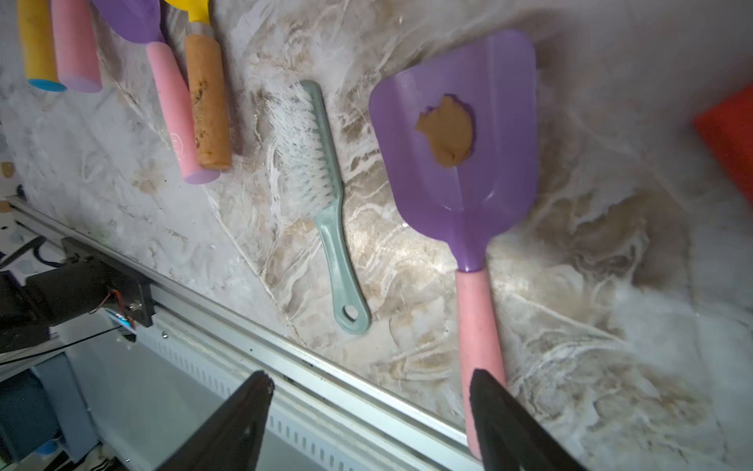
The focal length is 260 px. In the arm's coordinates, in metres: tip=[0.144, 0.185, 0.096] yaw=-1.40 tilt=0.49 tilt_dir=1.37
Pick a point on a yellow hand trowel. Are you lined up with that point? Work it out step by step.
Yellow hand trowel: pixel (202, 46)
Going straight down, the gripper lands at: (432, 282)
Offset right in the picture ≈ -0.157 m
Offset up in the picture ≈ 0.136 m
Picture right, in the arm's axes = (cos(yaw), sin(yaw)) = (cos(-1.40), sin(-1.40)) = (0.170, -0.985)
Picture up, in the arm's axes = (-sin(yaw), cos(yaw)) = (0.985, 0.170)
Move = offset right * picture right + offset up * picture up = -0.157 * (0.170, -0.985) + 0.136 * (0.985, 0.170) = (0.107, 0.178) m
Target = tip + move = (0.144, 0.185) + (0.107, 0.178) = (0.251, 0.363) m
Length of the move = sqrt(0.107^2 + 0.178^2) = 0.208 m
Lined up (within 0.02 m)? 0.208 >= 0.02, so no
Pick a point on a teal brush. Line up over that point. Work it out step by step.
Teal brush: pixel (302, 138)
Going straight down, the gripper lands at: (432, 282)
Offset right in the picture ≈ -0.082 m
Offset up in the picture ≈ 0.081 m
Picture right, in the arm's axes = (cos(yaw), sin(yaw)) = (cos(-1.40), sin(-1.40)) = (0.170, -0.985)
Picture up, in the arm's axes = (-sin(yaw), cos(yaw)) = (0.985, 0.170)
Move = offset right * picture right + offset up * picture up = -0.082 * (0.170, -0.985) + 0.081 * (0.985, 0.170) = (0.066, 0.095) m
Target = tip + move = (0.144, 0.185) + (0.066, 0.095) = (0.210, 0.280) m
Length of the move = sqrt(0.066^2 + 0.095^2) = 0.116 m
Already lined up (within 0.02 m)? 0.116 >= 0.02, so no
